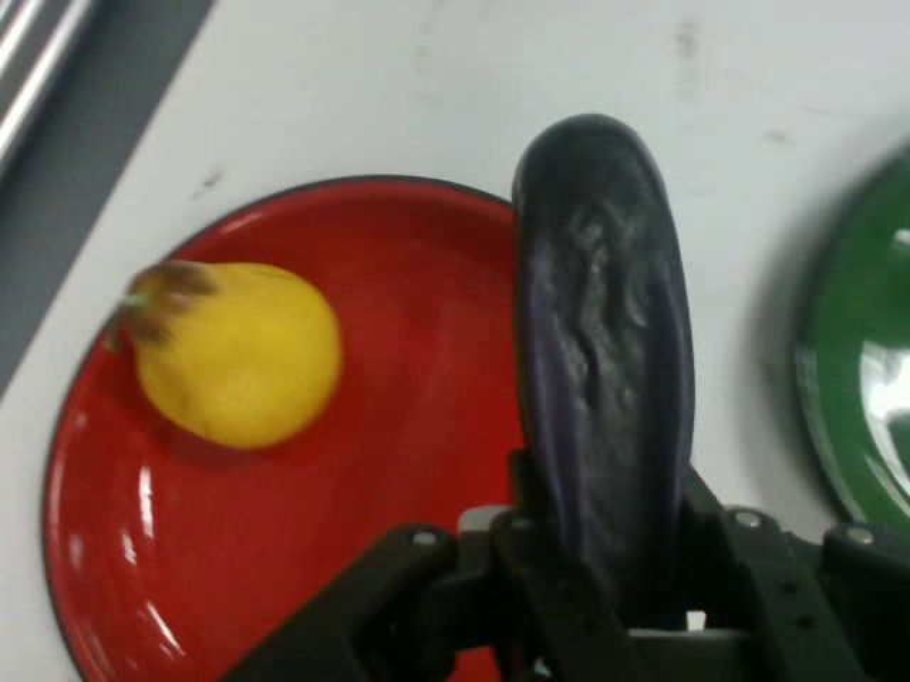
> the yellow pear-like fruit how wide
7.7 cm.
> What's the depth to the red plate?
35.1 cm.
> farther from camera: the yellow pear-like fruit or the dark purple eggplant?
The yellow pear-like fruit.
